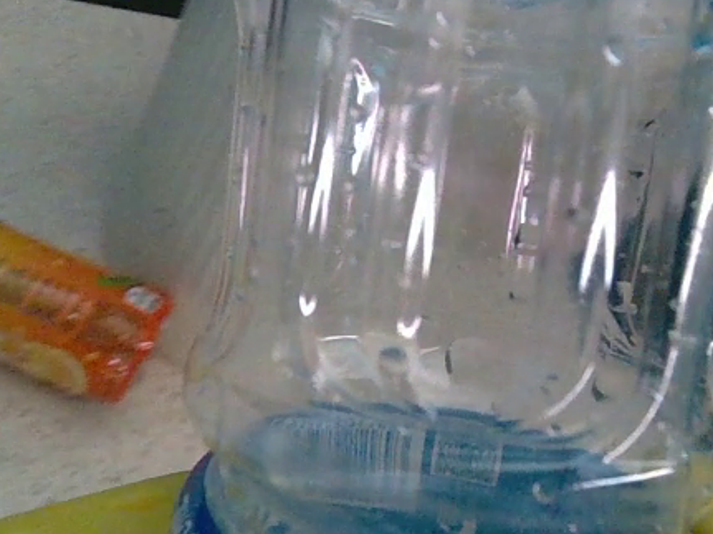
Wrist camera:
Query: Work out how far the spot at (523,174) is from the camera's viewpoint. Use a full sentence.
Result: The spot at (523,174) is at a depth of 6.2cm.
Query: Which is closer to the camera if you compare the spot at (121,243) and the spot at (209,83)? Use a full sentence.
Result: Of the spot at (121,243) and the spot at (209,83), the lower depth value goes to the spot at (209,83).
Query: So how far away from us is the spot at (129,233) in this picture? Use a full sentence.
Result: Along the camera's viewing axis, the spot at (129,233) is 36.7cm out.
Query: For the spot at (83,248) and the spot at (199,85), which is farther from the camera? Use a full sentence.
Result: Of the spot at (83,248) and the spot at (199,85), the more distant from the viewpoint is the spot at (83,248).
Query: Would the spot at (521,55) be more than 3.6cm from the camera in this shot? (Y/N)
Result: Y.
